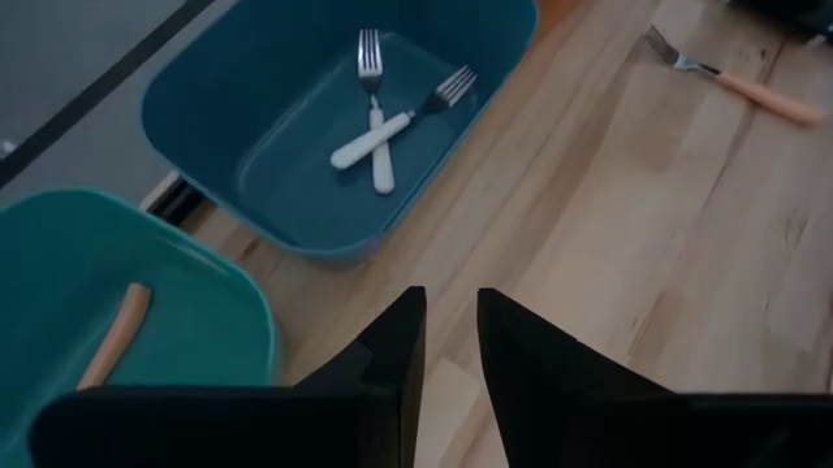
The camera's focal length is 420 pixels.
<question>The handle seen at <137, 298> sits on which side of the fingers, left or right? Reply in plain English.</question>
<answer>To center on the handle seen at <137, 298>, the arm must translate left.</answer>
<question>how far is the hand from the silver fork seen at <449, 91> at the finger tips
Give it in cm. Round it. Reply in plain English.</question>
<answer>Right now, the silver fork seen at <449, 91> is 35 cm from the gripper tips.</answer>
<question>How far does the arm still need to advance before the fingertips are even with the handle seen at <137, 298>? Give it in cm. Round it. Reply in plain English.</question>
<answer>Along the gripper's pointing direction, the handle seen at <137, 298> lies ahead of the fingertips by 20 cm.</answer>
